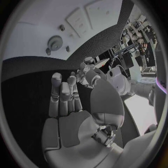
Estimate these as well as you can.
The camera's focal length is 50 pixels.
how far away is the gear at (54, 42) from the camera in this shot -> 12.8 centimetres.
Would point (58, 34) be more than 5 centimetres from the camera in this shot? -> Yes.
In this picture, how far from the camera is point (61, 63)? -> 33.1 centimetres.
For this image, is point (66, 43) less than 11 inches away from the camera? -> Yes.
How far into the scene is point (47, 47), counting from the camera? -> 13.5 centimetres.
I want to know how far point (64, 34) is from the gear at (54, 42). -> 4.5 centimetres.
